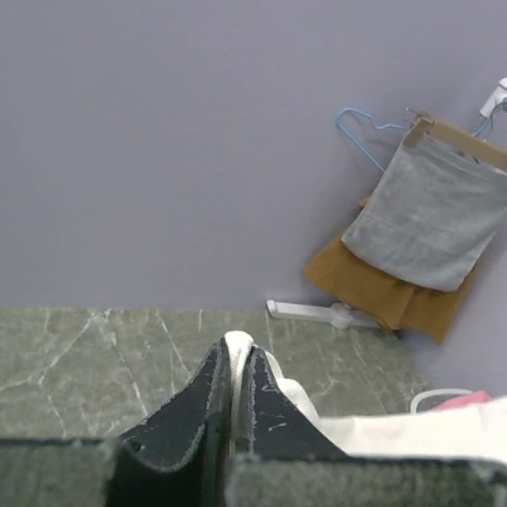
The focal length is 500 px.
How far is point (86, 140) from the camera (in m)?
0.68
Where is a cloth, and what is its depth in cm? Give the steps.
Pixel: (434, 214)
Opposite edges: (394, 276), (468, 158)
Apparent size = √((468 - 394)² + (276 - 158)²) = 139 px
Physical size ≈ 24.9 cm
Depth = focal length · physical size / apparent size = 500 · 24.9 / 139 = 89.6 cm
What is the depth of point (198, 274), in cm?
92.7
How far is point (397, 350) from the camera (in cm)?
113.4
